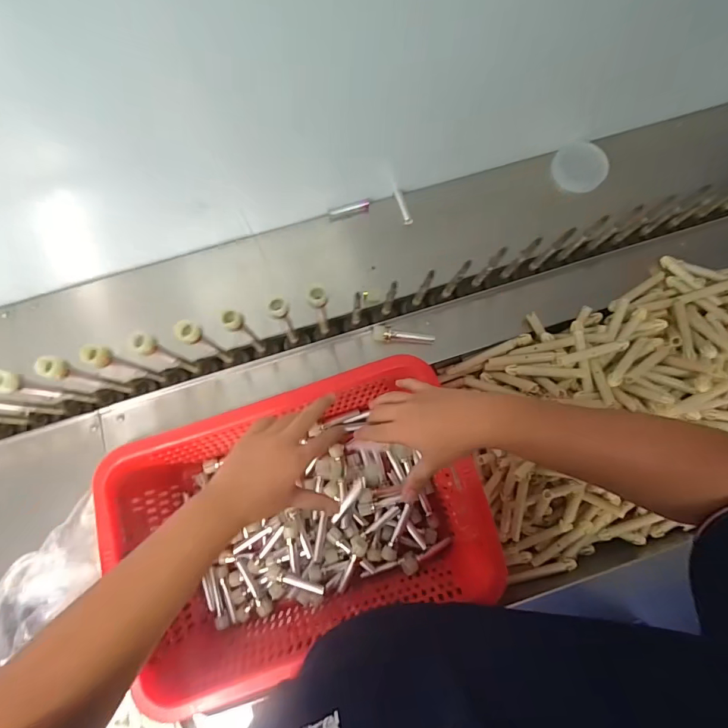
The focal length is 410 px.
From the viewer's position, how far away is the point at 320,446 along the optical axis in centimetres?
42.4

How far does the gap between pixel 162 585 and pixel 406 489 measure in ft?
0.764

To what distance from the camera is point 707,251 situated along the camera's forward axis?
0.780 m

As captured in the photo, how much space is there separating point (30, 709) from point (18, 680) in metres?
0.024

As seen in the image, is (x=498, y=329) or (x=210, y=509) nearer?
(x=210, y=509)

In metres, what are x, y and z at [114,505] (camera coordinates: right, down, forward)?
(-0.355, 0.202, 0.589)

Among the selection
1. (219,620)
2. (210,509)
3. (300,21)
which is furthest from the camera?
(300,21)

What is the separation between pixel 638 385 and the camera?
590 mm

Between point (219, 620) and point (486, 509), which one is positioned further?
point (219, 620)

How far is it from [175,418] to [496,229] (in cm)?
69.1

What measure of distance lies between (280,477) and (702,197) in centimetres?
68.8

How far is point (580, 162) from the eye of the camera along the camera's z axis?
2.301 ft

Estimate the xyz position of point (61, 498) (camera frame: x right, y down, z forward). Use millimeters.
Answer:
(-565, 252, 774)

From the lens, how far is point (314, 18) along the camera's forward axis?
108.2 centimetres

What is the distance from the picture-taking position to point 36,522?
0.747 m

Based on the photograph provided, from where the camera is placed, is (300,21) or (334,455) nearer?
(334,455)

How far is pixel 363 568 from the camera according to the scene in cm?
68.0

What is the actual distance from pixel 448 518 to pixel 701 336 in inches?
18.72

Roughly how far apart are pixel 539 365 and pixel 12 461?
2.964 feet

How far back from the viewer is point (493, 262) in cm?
58.2

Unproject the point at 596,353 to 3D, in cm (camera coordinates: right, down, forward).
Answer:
(34.0, -1.5, 60.7)

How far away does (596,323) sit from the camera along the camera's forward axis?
2.174 ft

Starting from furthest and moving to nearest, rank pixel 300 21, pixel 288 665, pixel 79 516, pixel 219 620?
pixel 300 21, pixel 219 620, pixel 79 516, pixel 288 665
